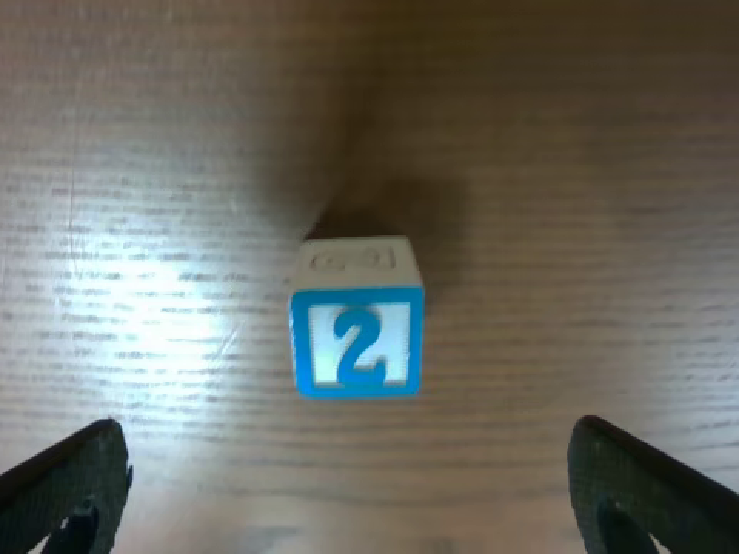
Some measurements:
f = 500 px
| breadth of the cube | 2.9 centimetres |
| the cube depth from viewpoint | 11.0 centimetres |
